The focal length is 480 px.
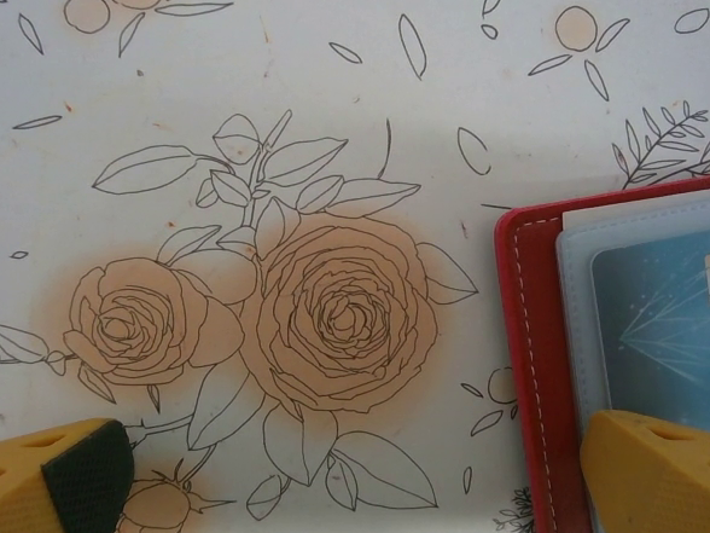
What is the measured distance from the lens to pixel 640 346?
0.095 m

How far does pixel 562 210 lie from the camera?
0.312 feet

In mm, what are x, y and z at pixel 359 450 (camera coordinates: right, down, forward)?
(1, 38, 100)

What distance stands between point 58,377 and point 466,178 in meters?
0.092

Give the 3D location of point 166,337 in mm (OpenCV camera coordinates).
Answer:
(-38, 14, 95)

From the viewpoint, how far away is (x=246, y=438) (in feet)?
0.320

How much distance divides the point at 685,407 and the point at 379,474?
2.49 inches

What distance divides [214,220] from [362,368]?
0.140 ft

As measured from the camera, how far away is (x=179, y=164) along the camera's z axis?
93mm

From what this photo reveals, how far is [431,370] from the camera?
0.101 metres

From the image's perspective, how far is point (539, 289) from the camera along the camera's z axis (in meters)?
0.095

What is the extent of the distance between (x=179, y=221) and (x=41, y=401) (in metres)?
0.045

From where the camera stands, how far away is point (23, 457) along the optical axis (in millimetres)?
72

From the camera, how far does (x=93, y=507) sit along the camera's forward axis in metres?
0.082

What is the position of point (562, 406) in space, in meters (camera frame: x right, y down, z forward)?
(0.042, 0.029, 0.098)

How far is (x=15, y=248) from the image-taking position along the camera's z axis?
3.58 inches

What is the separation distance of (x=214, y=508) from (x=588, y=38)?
12.6cm

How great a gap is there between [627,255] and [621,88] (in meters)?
0.037
